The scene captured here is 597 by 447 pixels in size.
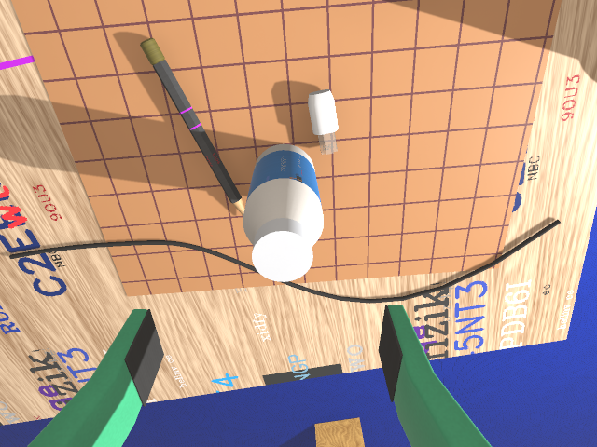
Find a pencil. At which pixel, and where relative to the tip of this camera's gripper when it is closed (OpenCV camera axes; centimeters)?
(191,120), offset (-6.3, -10.7, 12.3)

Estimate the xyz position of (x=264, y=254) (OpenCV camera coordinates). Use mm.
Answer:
(-17, 15, 175)

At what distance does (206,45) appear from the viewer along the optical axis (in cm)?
23.3

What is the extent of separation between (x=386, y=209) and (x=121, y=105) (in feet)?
0.69

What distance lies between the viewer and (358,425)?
6.077 ft

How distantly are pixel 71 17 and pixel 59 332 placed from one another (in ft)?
0.93

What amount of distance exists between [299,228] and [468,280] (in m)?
0.23

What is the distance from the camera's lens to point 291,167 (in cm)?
22.3

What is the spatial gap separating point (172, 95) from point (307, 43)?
9.5cm

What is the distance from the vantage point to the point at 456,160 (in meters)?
0.28

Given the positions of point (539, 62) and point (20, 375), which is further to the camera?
point (20, 375)

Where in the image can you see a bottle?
[283,213]

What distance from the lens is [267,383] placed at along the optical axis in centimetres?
39.3

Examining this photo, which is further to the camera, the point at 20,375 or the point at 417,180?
the point at 20,375

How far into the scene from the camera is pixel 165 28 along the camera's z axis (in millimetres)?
228

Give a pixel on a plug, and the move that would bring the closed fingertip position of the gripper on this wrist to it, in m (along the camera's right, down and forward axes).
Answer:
[324, 119], offset (0.027, -0.106, 0.120)

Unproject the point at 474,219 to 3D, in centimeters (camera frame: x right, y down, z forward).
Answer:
(14.6, -0.3, 30.0)

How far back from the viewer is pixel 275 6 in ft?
0.73

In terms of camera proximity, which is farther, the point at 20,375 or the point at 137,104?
the point at 20,375

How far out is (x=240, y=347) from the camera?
0.37 metres
